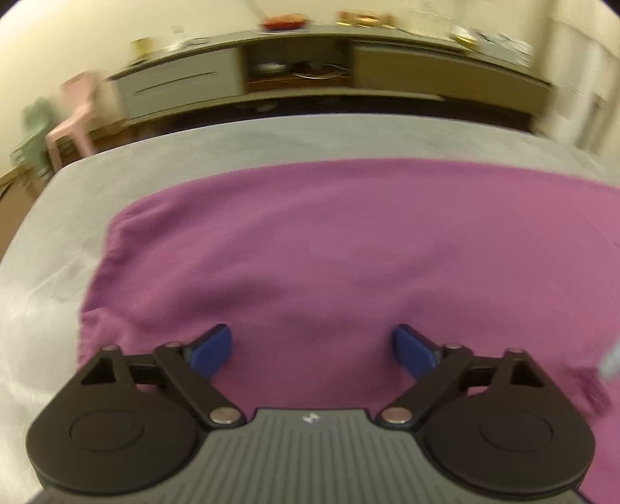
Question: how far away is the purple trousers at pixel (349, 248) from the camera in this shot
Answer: About 18.1 cm.

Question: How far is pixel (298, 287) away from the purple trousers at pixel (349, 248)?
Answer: About 4.2 cm.

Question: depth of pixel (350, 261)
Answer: About 17.5 cm.

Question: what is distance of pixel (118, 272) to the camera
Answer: About 17.1 cm.

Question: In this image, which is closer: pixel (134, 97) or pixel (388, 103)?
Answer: Pixel (134, 97).

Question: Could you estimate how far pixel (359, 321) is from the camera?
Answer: About 15.4 cm.

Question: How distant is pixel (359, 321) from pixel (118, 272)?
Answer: About 16.2 cm.

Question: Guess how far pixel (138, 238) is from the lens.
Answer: About 18.4 cm.

